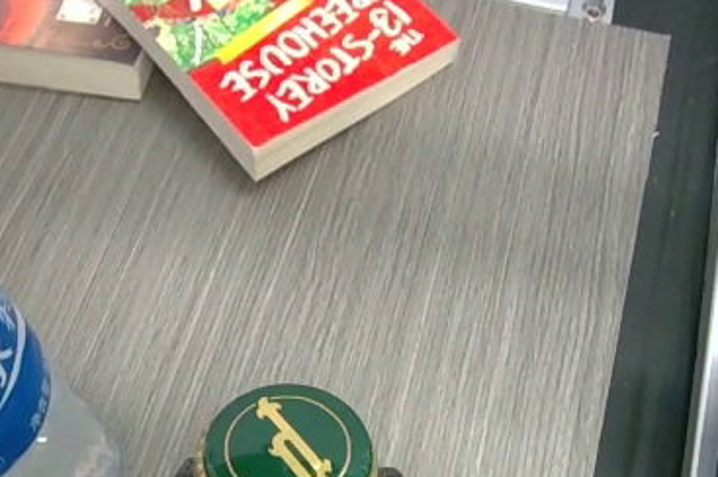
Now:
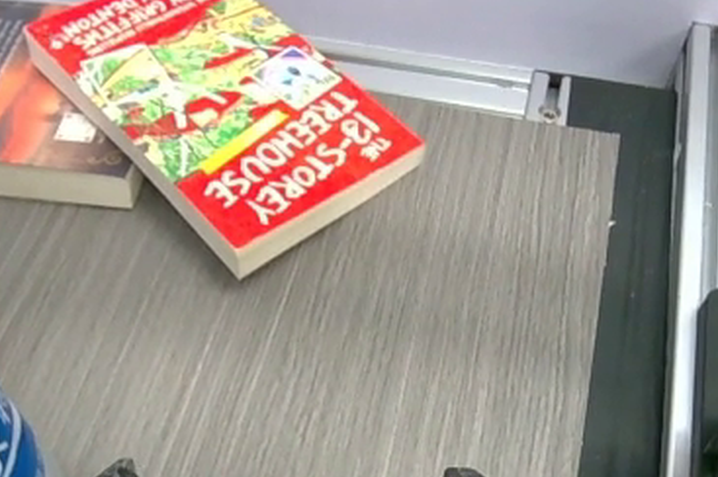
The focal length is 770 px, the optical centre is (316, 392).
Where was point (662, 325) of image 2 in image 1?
[702, 247]
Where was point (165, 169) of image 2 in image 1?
[177, 56]
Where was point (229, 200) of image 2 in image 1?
[247, 93]
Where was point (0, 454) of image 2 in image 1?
[4, 362]
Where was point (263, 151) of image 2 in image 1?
[284, 40]
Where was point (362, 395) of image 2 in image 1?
[384, 310]
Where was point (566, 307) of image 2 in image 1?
[603, 224]
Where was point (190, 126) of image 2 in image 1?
[205, 8]
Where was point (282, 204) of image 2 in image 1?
[304, 99]
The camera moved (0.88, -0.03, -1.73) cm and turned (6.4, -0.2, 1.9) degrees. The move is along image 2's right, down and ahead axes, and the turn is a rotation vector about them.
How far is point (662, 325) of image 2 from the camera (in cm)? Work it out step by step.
In image 1: (702, 247)
Lens distortion: small
Without the rotation = (702, 247) rotated by (-6.4, 0.2, -1.9) degrees = (696, 322)
Shift in x = 696 - 662 = 34 px
Pixels from centre = 696 - 316 = 380 px
Depth = (focal length * move right - pixels from centre * move ahead) / shift = (770 * 0.88 - 380 * (-1.73)) / 34 = (677.6 - (-657.4)) / 34 = 1335 / 34 = 39.3 cm
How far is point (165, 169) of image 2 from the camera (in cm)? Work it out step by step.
In image 1: (177, 56)
Lens distortion: small
Without the rotation = (177, 56) rotated by (-6.4, 0.2, -1.9) degrees = (176, 159)
Shift in x = 176 - 165 = 11 px
Pixels from centre = 176 - 316 = -140 px
Depth = (focal length * move right - pixels from centre * move ahead) / shift = (770 * 0.88 - (-140) * (-1.73)) / 11 = (677.6 - 242.2) / 11 = 435.4 / 11 = 39.6 cm
